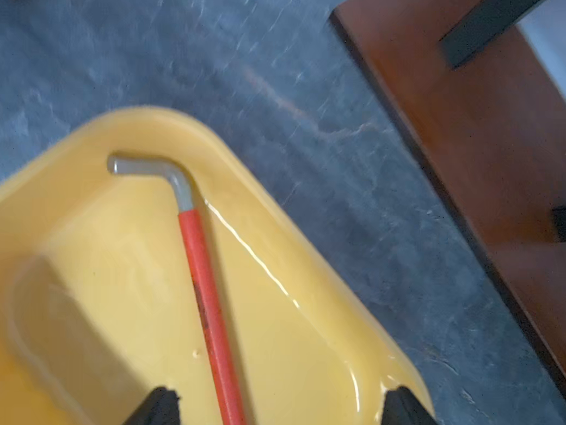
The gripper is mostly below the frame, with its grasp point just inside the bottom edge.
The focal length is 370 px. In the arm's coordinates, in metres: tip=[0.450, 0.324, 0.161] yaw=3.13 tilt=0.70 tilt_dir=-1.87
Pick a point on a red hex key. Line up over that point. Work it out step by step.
Red hex key: pixel (209, 314)
Where the gripper would land: (226, 341)
Error right in the picture: about -0.011 m
Error up in the picture: about 0.014 m
Picture right, in the arm's axes = (cos(yaw), sin(yaw)) = (cos(3.13), sin(3.13)) = (-1.000, 0.012)
Picture up, in the arm's axes = (-sin(yaw), cos(yaw)) = (-0.012, -1.000)
Move = error right * picture right + error up * picture up = -0.011 * (-1.000, 0.012) + 0.014 * (-0.012, -1.000) = (0.011, -0.014) m
Target = tip + move = (0.450, 0.324) + (0.011, -0.014) = (0.461, 0.310) m
Distance to move = sqrt(0.011^2 + (-0.014)^2) = 0.018 m
Lined up to begin with (within 0.02 m)? 0.018 < 0.02, so yes
